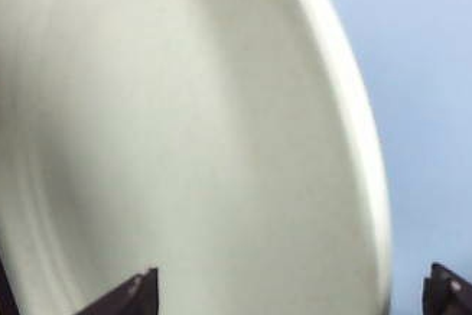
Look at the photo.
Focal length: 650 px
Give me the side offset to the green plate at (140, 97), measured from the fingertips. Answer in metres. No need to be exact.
0.04 m left or so.

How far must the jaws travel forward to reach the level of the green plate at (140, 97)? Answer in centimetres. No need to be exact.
Roughly 7 cm.

